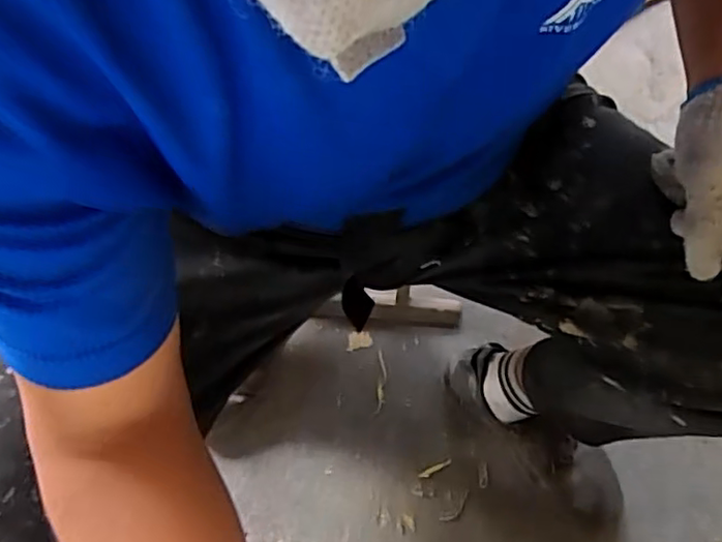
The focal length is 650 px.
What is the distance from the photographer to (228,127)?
0.910 ft

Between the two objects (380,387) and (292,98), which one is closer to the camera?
(292,98)

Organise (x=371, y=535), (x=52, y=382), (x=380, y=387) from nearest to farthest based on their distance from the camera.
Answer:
(x=52, y=382), (x=371, y=535), (x=380, y=387)

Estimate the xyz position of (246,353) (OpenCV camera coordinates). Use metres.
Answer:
(-0.091, 0.069, 0.537)

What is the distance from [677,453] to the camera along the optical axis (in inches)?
31.61

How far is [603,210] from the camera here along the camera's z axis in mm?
453

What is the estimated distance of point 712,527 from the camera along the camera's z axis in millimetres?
758

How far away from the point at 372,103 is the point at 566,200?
23.7cm

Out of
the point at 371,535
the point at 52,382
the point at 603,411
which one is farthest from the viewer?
the point at 371,535

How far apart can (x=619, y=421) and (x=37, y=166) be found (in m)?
0.458

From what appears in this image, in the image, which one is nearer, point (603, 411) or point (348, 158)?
point (348, 158)

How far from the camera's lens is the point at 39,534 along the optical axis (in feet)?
1.419

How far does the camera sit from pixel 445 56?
0.894ft

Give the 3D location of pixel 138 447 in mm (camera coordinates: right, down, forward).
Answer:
(-113, 92, 339)

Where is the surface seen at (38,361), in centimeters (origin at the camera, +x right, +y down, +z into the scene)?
(-14.4, 4.2, 30.8)

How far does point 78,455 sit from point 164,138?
17.4 centimetres

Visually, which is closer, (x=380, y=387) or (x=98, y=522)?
(x=98, y=522)

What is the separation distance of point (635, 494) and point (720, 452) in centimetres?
13.1

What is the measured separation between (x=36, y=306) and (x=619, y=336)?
35.2 centimetres

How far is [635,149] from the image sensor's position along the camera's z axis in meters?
0.474

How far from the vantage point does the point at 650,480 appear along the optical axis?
792mm

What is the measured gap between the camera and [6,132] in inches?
8.77
